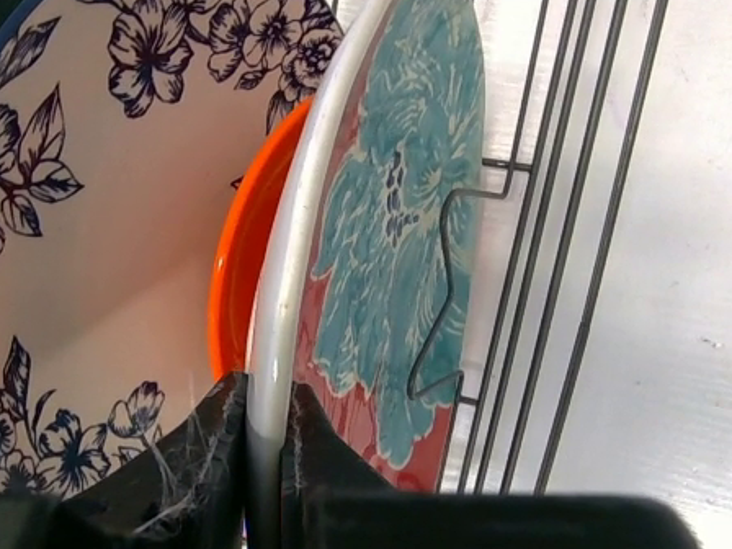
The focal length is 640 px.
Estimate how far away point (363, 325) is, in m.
0.194
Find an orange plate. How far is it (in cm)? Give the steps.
Pixel: (250, 218)
Endpoints: (214, 374), (275, 130)
Size in pixels = sqrt((275 - 214)^2 + (374 - 130)^2) = 252 px
Physical size: about 7.9 cm
Depth = focal length * physical size / size in pixels = 640 * 7.9 / 252 = 20.1 cm
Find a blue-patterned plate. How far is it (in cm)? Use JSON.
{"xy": [120, 103], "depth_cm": 18.9}
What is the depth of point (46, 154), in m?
0.172
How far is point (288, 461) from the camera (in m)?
0.094
